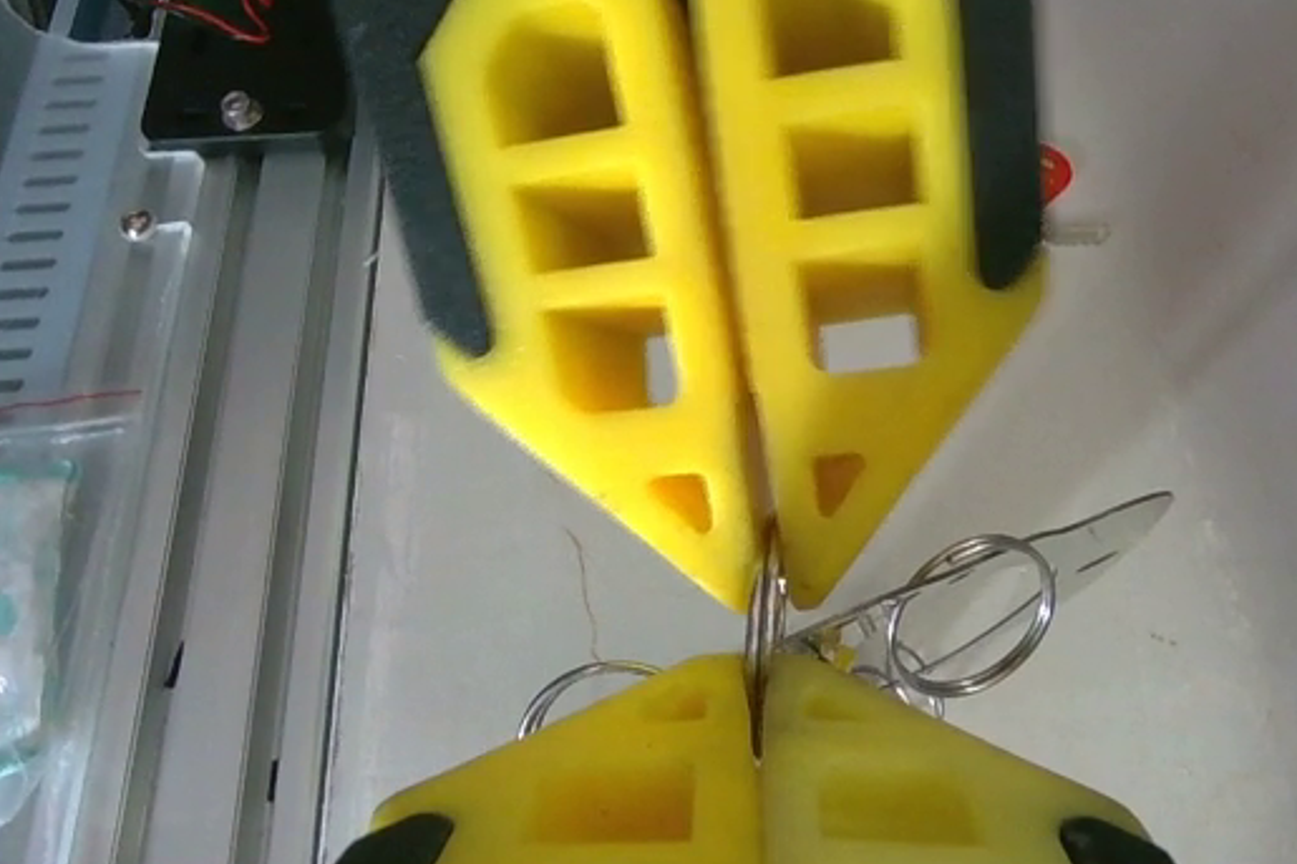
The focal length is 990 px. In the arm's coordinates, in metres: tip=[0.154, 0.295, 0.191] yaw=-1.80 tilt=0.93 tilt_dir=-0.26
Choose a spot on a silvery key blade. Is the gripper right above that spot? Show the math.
Silvery key blade: at (1099, 535)
Spot straight below the gripper: (725, 790)
Gap right in the picture ≈ 0.107 m
Gap up in the picture ≈ 0.069 m
Picture right, in the arm's axes = (cos(yaw), sin(yaw)) = (cos(-1.80), sin(-1.80)) = (-0.227, -0.974)
Picture up, in the arm's axes = (-sin(yaw), cos(yaw)) = (0.974, -0.227)
Move = gap right × picture right + gap up × picture up = 0.107 × (-0.227, -0.974) + 0.069 × (0.974, -0.227) = (0.043, -0.120) m
New position = tip + move = (0.154, 0.295) + (0.043, -0.120) = (0.197, 0.175) m
Length of the move = √(0.043² + (-0.120)²) = 0.127 m
Lined up (within 0.02 m)? 0.127 ≥ 0.02, so no
